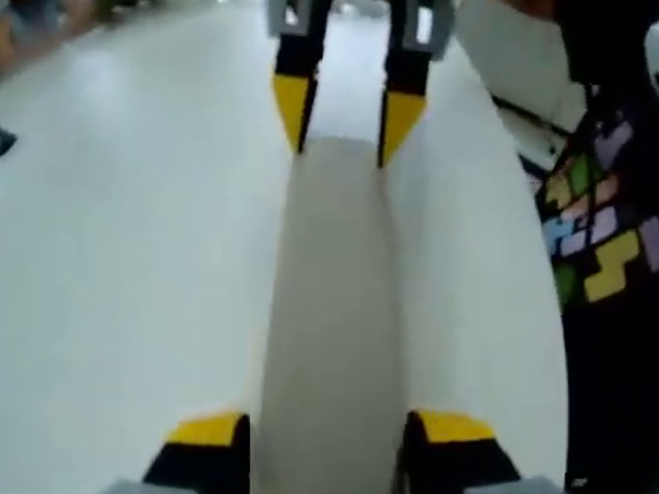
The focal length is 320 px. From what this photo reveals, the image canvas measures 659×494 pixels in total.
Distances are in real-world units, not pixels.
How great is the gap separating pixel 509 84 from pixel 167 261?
2516 mm

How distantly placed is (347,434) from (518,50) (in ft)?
8.166

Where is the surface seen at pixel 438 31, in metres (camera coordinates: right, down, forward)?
(0.054, -0.111, 0.127)

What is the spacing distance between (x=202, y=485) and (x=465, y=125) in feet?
1.110

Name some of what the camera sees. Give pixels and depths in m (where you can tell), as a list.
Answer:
- white table [96, 294]: 0.147 m
- long grey cutlery case [331, 370]: 0.106 m
- block-patterned dark shirt [626, 218]

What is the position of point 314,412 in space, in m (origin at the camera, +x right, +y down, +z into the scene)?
(-0.005, 0.056, 0.096)

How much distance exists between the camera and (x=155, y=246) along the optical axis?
0.170 m

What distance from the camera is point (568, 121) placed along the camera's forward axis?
181.4 centimetres

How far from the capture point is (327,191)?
163mm

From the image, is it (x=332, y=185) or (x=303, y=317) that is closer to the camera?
(x=303, y=317)

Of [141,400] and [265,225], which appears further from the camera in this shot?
[265,225]

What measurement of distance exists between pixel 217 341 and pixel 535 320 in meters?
0.186

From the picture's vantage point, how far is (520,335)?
158 mm

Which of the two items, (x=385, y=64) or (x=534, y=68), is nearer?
(x=385, y=64)

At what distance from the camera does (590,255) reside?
0.624 ft

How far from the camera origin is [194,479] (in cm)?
6.0

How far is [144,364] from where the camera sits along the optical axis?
131 mm

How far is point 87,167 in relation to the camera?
208mm
